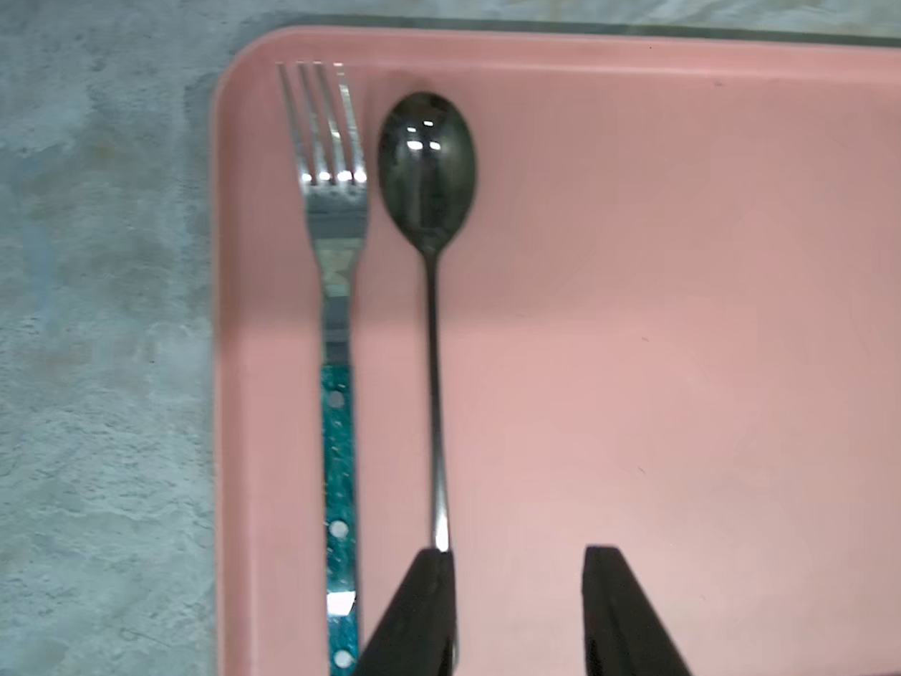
Counting only the direction the gripper points, the fork at 331,277 is ahead of the jaw tips by 10.7 centimetres.
Counting only the direction the gripper points, the dark spoon at 427,158 is ahead of the jaw tips by 11.8 centimetres.
Counting only the direction the gripper points, the pink tray at 807,382 is ahead of the jaw tips by 11.0 centimetres.
Taken left-right from the claw, the fork at 331,277 is located 7.3 centimetres left.
The gripper is lined up with the dark spoon at 427,158 once it moves 3.4 centimetres left and 4.9 centimetres up.
From the hand's current position, the pink tray at 807,382 is to the right.
